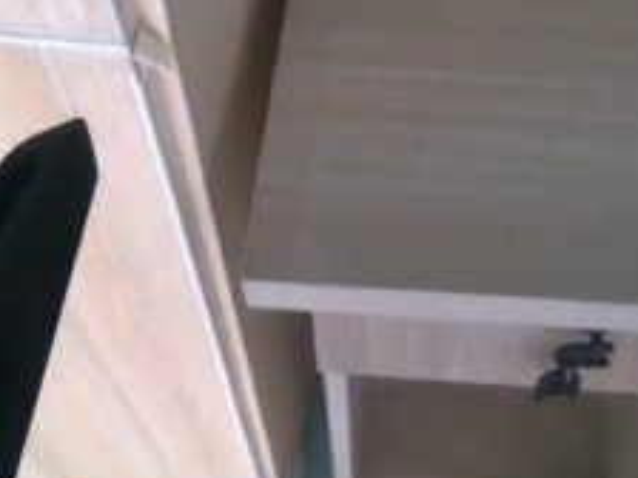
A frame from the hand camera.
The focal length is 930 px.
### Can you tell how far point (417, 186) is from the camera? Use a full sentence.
The depth at point (417, 186) is 17.4 inches.

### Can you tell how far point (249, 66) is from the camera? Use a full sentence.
The depth at point (249, 66) is 19.9 inches.

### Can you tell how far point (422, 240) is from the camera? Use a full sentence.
The depth at point (422, 240) is 16.8 inches.

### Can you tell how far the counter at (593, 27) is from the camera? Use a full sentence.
The depth at the counter at (593, 27) is 19.4 inches.

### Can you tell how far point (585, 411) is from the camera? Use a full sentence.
The depth at point (585, 411) is 38.6 inches.

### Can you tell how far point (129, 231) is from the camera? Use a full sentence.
The depth at point (129, 231) is 18.6 inches.

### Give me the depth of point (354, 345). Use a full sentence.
Point (354, 345) has a depth from the camera of 20.0 inches.

